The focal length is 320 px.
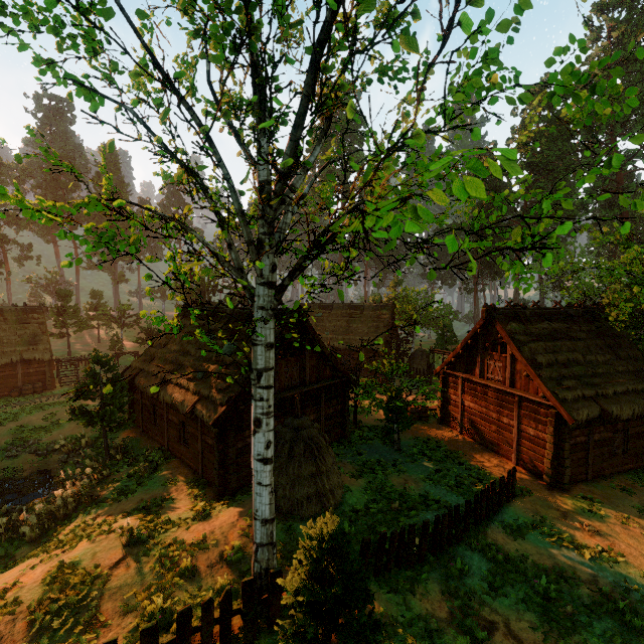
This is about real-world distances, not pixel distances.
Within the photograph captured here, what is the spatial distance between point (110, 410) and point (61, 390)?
18.3 meters

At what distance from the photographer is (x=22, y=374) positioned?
1146 inches

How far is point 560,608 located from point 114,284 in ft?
244

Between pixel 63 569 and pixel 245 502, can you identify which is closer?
pixel 63 569

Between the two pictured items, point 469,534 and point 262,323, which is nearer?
point 262,323

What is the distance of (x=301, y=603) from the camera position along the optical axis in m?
5.54

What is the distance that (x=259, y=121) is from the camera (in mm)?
6742

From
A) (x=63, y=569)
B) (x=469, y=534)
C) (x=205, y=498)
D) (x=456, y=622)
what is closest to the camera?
(x=456, y=622)

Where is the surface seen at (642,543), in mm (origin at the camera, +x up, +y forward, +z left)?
(-7547, 10953, -10902)

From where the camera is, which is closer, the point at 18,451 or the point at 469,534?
the point at 469,534

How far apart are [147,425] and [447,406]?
19090mm

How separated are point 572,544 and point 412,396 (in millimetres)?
17358

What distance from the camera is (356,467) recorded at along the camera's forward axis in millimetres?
15938

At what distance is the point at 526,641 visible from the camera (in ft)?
25.7

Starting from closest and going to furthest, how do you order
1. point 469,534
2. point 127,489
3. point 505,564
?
point 505,564, point 469,534, point 127,489

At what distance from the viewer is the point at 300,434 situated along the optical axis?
1213cm

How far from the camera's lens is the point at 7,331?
96.8ft

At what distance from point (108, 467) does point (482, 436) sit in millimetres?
20820

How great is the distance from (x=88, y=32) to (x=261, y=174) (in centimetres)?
345

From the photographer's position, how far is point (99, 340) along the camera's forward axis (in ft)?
172

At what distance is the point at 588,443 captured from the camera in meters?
14.6

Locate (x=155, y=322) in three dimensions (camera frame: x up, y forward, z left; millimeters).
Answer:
(-11, 6742, 3487)

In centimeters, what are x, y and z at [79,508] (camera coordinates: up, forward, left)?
(-812, 1400, 1052)
